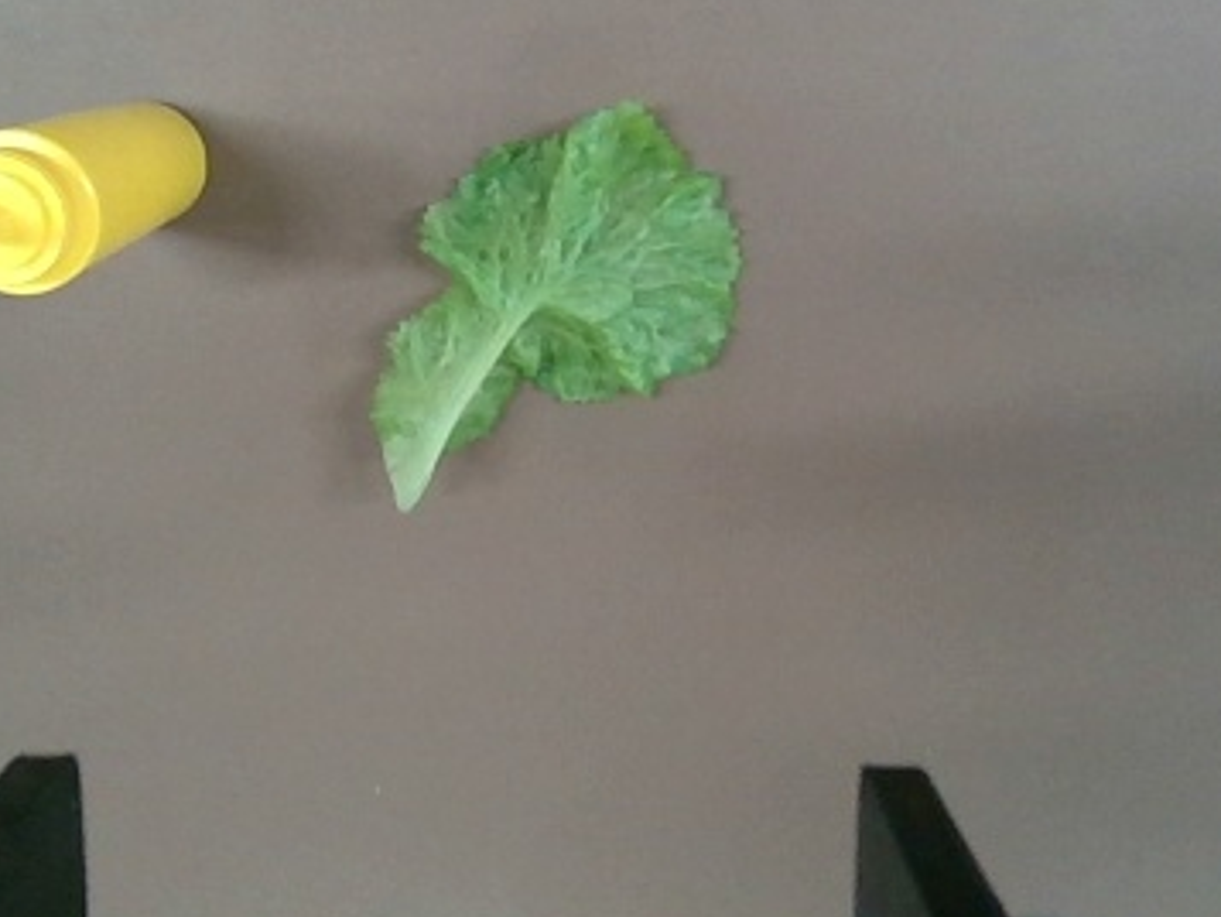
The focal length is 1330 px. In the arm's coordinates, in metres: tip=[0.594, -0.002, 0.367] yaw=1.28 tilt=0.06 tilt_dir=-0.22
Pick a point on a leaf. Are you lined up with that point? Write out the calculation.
Leaf: at (586, 248)
Where the gripper would land: (527, 311)
Error right in the picture ≈ 0.023 m
Error up in the picture ≈ 0.024 m
Picture right, in the arm's axes = (cos(yaw), sin(yaw)) = (cos(1.28), sin(1.28)) = (0.287, 0.958)
Picture up, in the arm's axes = (-sin(yaw), cos(yaw)) = (-0.958, 0.287)
Move = error right × picture right + error up × picture up = 0.023 × (0.287, 0.958) + 0.024 × (-0.958, 0.287) = (-0.016, 0.029) m
New position = tip + move = (0.594, -0.002) + (-0.016, 0.029) = (0.578, 0.027) m
Length of the move = √((-0.016)² + 0.029²) = 0.033 m
Lined up (within 0.02 m)? 0.033 ≥ 0.02, so no
